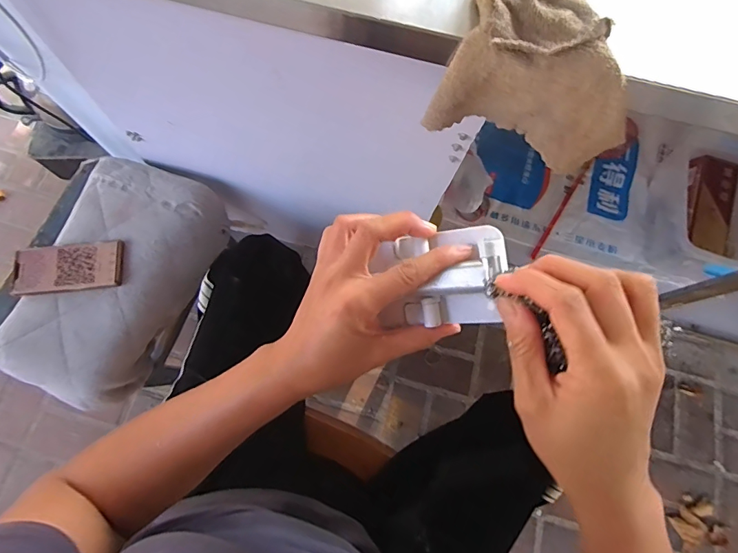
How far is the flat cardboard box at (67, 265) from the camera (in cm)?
68.5
